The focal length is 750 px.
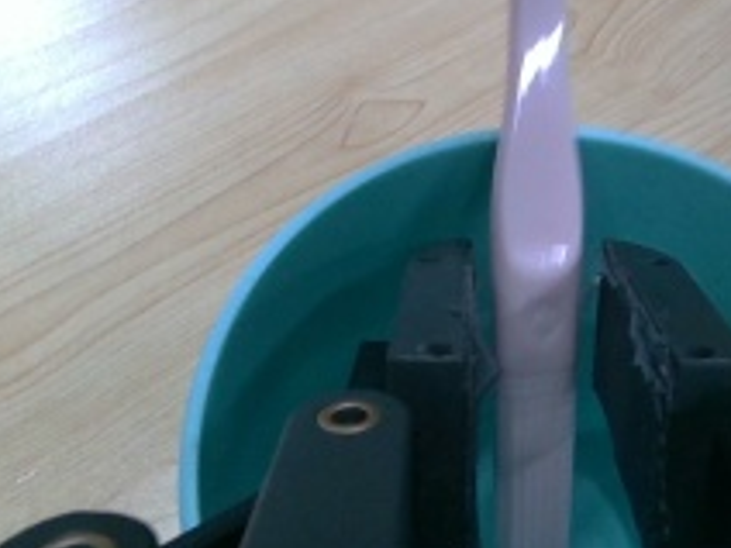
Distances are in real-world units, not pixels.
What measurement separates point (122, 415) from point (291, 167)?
8.4cm

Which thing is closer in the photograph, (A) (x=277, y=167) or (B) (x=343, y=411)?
(B) (x=343, y=411)

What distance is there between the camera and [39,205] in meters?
0.219

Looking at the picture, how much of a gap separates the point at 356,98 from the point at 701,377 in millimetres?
186

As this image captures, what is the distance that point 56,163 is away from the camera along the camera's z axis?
226 mm

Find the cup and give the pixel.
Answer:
(277,318)

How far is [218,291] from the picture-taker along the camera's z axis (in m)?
0.204

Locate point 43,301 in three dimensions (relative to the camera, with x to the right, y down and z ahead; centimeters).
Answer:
(-7.9, 0.7, 20.3)

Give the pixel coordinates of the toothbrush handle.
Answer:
(536, 112)

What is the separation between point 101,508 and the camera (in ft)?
0.570

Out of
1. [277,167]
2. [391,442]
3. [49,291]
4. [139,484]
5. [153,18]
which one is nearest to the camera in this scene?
[391,442]

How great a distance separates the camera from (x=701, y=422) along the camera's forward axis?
0.234 feet

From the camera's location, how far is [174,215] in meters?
0.217

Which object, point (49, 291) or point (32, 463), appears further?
point (49, 291)

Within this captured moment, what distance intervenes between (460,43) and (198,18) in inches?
3.35

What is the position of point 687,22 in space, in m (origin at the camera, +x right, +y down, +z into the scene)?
(0.118, -0.093, 0.264)

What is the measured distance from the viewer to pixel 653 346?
7.7 cm

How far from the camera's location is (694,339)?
74 mm

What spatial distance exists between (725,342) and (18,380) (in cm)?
16.8
